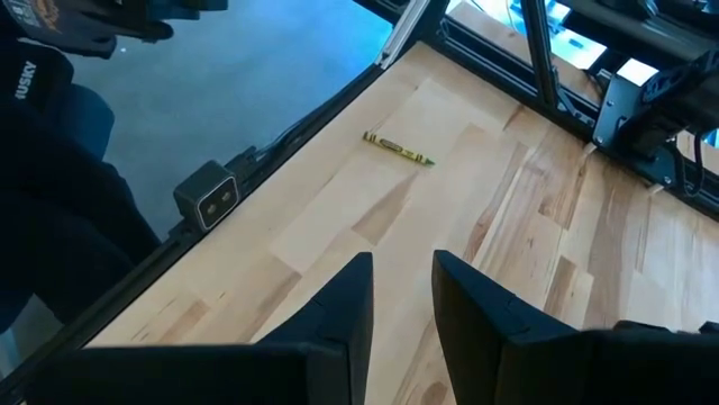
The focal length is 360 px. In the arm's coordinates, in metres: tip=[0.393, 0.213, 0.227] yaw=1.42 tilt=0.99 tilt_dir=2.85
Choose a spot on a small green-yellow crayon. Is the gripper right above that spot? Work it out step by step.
Small green-yellow crayon: pixel (398, 149)
Going straight down, the gripper lands at: (319, 389)
Offset right in the image ≈ 0.075 m
Offset up in the image ≈ 0.266 m
Image right, in the arm's axes = (cos(yaw), sin(yaw)) = (cos(1.42), sin(1.42)) = (0.150, 0.989)
Image up, in the arm's axes = (-sin(yaw), cos(yaw)) = (-0.989, 0.150)
Move = offset right · image right + offset up · image up = 0.075 · (0.150, 0.989) + 0.266 · (-0.989, 0.150) = (-0.252, 0.114) m
Target = tip + move = (0.393, 0.213) + (-0.252, 0.114) = (0.141, 0.327) m
Distance to move = √((-0.252)² + 0.114²) = 0.277 m
Lined up (within 0.02 m)? 0.277 ≥ 0.02, so no
